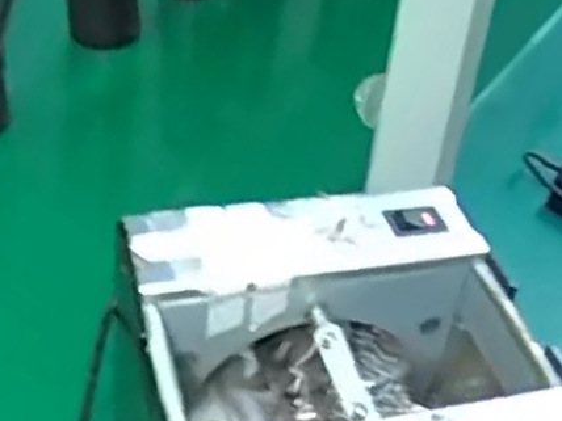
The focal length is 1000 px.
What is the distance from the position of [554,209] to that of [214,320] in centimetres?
35.5

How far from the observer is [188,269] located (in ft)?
1.07

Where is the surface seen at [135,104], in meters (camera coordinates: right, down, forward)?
(-0.125, -0.092, 0.854)

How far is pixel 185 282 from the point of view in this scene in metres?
0.32

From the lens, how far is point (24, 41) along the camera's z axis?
0.75 meters

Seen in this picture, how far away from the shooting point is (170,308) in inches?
12.73

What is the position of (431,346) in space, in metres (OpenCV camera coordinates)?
(0.055, 0.050, 0.370)

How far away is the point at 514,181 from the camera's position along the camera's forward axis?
644 millimetres

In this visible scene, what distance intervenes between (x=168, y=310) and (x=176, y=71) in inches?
23.18

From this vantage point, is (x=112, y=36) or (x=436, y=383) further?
(x=112, y=36)

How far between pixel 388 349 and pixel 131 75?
0.52m

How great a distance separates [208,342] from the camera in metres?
0.34

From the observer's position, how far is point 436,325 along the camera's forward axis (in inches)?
14.34

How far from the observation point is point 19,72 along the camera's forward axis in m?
0.75

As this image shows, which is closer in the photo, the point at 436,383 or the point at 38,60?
the point at 436,383

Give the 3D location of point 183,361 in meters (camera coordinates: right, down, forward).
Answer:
(-0.034, 0.052, 0.344)

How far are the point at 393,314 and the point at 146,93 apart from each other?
548 millimetres

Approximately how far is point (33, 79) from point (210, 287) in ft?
1.57

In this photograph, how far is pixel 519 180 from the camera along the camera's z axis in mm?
643

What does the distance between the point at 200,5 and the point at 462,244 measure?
1.915 feet
